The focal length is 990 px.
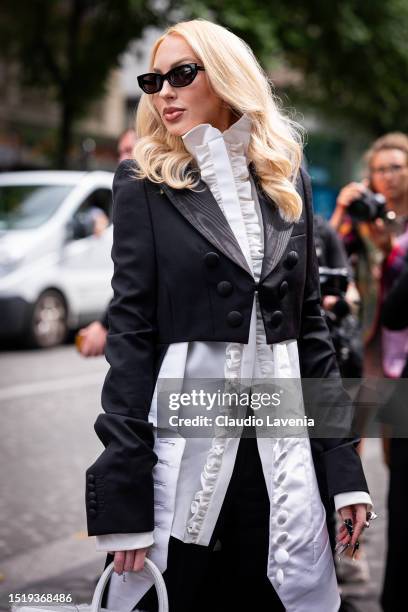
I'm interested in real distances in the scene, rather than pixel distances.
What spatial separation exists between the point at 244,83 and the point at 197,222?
0.35 m

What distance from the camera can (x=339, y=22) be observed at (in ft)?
65.1

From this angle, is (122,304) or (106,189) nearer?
(122,304)

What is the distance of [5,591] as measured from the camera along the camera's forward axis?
4.11 meters

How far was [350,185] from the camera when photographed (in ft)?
14.5

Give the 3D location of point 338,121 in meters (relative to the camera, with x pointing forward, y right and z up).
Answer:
(28.47, 3.85, 5.28)

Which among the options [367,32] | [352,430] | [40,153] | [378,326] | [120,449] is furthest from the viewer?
[40,153]

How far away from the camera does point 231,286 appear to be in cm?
215

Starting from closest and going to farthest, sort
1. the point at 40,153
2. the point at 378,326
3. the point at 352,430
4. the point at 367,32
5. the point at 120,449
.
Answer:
1. the point at 120,449
2. the point at 352,430
3. the point at 378,326
4. the point at 367,32
5. the point at 40,153

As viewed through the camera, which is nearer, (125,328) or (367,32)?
(125,328)

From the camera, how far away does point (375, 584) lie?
14.2 ft

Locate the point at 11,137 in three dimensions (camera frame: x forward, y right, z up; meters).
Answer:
(25.44, -4.93, 4.31)

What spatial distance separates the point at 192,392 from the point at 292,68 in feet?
71.9

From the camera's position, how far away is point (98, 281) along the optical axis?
12.6 m

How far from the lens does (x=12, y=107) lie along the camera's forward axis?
2558cm

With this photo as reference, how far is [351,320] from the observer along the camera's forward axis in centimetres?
380

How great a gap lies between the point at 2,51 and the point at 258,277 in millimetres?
19978

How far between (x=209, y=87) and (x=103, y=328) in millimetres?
1805

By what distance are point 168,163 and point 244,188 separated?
0.19 metres

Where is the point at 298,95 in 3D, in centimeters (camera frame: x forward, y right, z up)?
(2605, 248, 552)

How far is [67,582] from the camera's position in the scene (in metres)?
4.31

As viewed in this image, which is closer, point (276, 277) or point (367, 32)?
point (276, 277)

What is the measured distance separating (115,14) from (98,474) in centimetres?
1819
